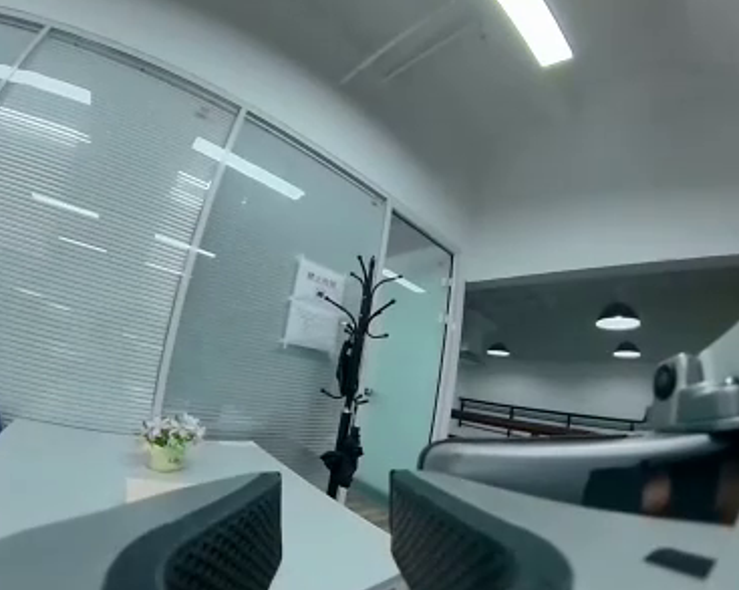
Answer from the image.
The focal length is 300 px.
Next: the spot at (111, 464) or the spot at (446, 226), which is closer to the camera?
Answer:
spot at (111, 464)
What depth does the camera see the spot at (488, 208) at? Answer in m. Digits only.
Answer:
2.73
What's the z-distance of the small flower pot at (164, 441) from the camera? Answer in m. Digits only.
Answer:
0.71
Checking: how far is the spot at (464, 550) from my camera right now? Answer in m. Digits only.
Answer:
0.07
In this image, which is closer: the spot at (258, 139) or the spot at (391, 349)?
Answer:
spot at (258, 139)
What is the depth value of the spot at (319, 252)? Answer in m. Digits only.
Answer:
1.61
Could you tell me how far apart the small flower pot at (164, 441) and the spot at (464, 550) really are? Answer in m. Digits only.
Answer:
0.96
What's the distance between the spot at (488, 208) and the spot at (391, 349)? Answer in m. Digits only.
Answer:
1.68
